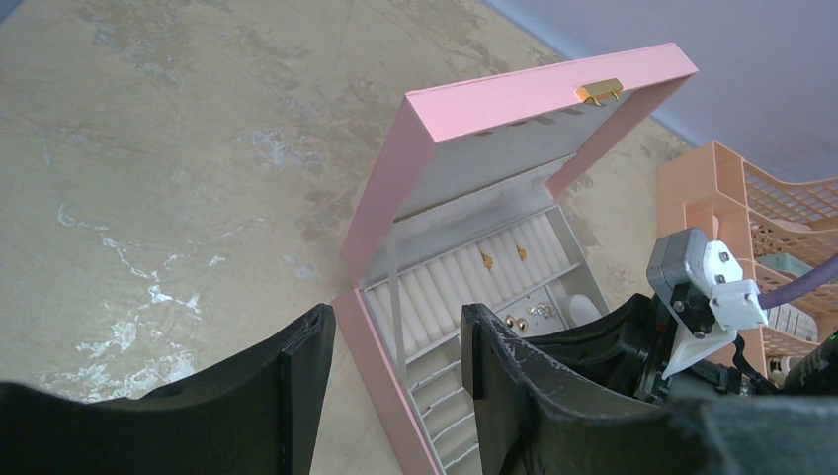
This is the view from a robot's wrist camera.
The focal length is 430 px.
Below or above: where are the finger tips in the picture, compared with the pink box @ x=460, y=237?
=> below
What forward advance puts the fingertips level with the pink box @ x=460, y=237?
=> approx. 16.9 cm
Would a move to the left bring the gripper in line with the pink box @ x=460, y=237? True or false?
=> false
